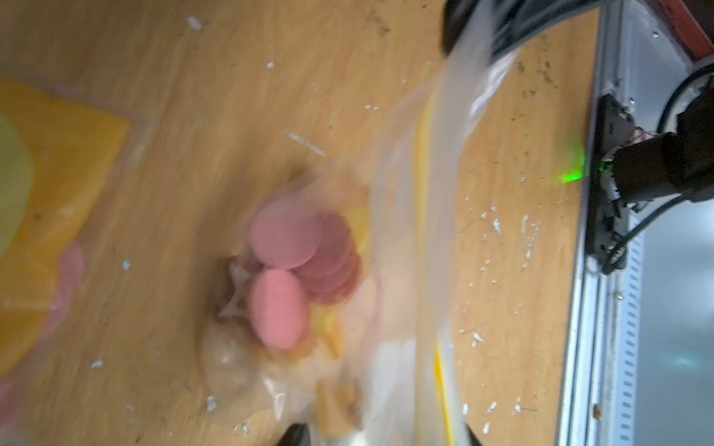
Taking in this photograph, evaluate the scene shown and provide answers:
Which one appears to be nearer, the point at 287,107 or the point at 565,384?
the point at 287,107

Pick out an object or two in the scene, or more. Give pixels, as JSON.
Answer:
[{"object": "cookies", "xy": [283, 233]}]

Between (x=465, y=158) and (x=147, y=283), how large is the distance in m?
0.255

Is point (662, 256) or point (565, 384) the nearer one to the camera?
point (565, 384)

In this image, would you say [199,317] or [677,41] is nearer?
[199,317]

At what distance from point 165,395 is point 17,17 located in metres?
0.186

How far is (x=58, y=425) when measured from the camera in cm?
15.1

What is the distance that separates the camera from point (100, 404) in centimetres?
15.9

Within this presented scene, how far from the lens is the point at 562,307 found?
0.330 meters

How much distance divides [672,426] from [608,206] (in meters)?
0.298

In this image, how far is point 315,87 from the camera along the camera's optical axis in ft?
0.786

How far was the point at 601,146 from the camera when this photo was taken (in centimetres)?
39.0

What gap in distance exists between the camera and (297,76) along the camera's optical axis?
235 millimetres

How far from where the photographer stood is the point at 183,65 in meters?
0.203

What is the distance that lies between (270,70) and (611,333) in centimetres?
43.1

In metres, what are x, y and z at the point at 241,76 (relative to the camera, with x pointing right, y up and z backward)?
(-0.071, 0.084, -0.218)

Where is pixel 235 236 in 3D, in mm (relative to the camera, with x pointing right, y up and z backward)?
(-71, -9, -199)

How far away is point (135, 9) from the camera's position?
19.8 centimetres
